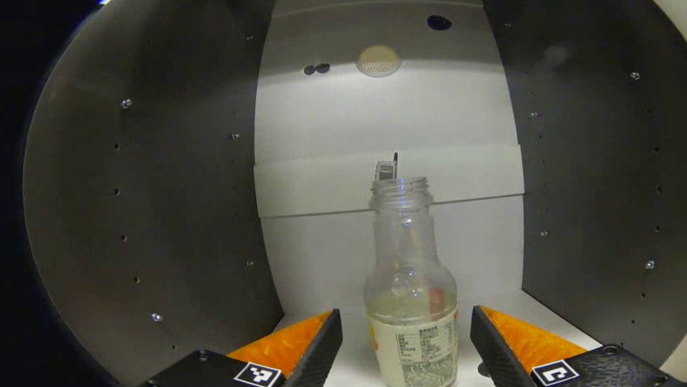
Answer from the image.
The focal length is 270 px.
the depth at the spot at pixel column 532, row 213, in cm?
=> 26.7
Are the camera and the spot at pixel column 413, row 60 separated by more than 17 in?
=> No
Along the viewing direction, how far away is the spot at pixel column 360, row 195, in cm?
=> 31.5
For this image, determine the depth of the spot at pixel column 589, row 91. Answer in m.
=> 0.136
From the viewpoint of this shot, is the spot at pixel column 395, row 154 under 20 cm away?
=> No
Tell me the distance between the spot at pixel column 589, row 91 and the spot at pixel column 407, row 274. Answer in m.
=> 0.241
